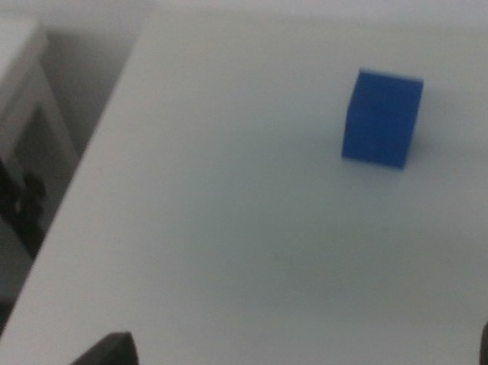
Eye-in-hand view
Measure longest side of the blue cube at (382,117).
I'd say 6.5cm.
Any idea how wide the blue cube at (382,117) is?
Something like 4.5cm.
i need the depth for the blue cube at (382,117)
The camera is 37.5cm from the blue cube at (382,117).
